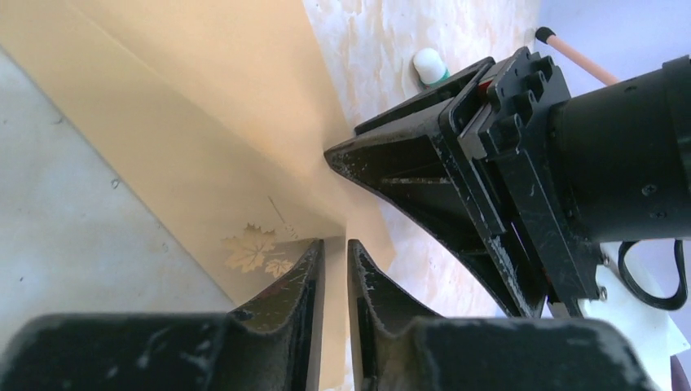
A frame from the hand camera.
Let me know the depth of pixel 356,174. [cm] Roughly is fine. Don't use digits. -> eighteen centimetres
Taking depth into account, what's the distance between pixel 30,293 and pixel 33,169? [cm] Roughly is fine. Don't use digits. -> four centimetres
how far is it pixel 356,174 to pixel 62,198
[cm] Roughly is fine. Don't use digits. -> twelve centimetres
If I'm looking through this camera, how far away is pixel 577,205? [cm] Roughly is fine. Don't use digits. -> twelve centimetres
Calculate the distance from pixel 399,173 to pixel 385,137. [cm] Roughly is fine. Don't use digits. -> two centimetres
